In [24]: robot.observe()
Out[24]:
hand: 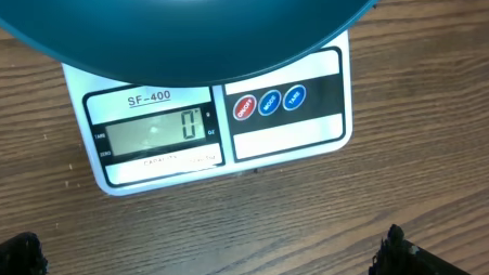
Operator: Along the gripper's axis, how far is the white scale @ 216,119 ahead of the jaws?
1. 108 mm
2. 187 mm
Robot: 1. 108 mm
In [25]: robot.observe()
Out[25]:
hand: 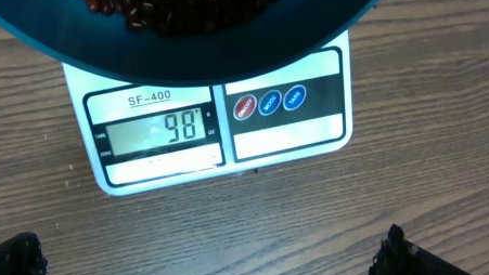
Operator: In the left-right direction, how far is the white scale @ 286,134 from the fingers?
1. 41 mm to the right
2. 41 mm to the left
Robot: 1. 41 mm to the right
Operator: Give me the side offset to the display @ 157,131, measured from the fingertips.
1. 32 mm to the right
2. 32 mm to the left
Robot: 2. 32 mm to the left
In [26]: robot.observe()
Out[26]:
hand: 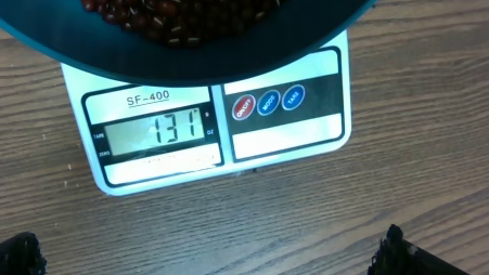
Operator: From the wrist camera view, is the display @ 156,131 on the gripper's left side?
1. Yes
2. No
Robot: 1. Yes
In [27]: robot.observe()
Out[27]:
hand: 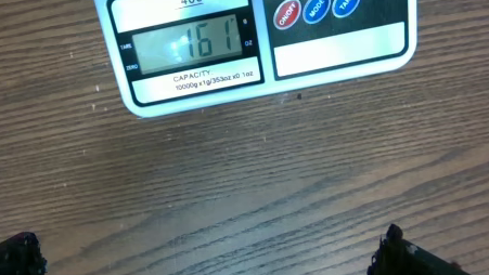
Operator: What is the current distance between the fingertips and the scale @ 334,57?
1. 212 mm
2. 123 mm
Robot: 2. 123 mm
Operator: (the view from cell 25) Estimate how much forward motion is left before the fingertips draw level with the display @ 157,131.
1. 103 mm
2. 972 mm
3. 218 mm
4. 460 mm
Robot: 1. 103 mm
